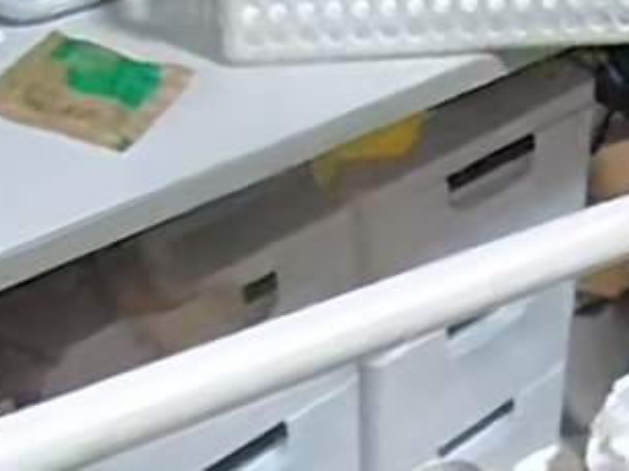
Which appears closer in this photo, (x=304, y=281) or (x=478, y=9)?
(x=478, y=9)

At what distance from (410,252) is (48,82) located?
42.9cm

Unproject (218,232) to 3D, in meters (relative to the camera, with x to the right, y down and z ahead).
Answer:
(-0.069, -0.002, 0.943)

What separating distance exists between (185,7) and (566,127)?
0.467m

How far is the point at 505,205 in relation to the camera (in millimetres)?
1099

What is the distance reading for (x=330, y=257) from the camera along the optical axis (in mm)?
1001

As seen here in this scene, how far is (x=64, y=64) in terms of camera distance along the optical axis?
27.17 inches

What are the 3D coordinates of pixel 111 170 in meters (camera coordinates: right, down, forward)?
(-0.110, -0.035, 0.716)

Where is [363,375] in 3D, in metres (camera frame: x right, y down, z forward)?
(0.042, 0.120, 1.113)

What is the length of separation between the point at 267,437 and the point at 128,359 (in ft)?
0.646

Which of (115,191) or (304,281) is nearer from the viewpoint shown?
(115,191)

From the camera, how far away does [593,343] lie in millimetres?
1578

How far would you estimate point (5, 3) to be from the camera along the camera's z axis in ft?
2.430

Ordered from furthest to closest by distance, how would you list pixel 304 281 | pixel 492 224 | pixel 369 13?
pixel 492 224
pixel 304 281
pixel 369 13

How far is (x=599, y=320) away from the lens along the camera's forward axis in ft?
5.179

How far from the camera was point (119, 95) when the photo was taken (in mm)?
668

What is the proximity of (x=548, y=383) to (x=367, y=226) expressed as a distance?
34.3 centimetres

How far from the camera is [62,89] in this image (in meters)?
0.681

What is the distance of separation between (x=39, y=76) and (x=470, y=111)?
45.6cm

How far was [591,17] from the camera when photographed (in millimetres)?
701

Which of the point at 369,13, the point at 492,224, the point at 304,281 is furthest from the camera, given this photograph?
the point at 492,224

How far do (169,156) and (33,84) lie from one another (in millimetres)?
85
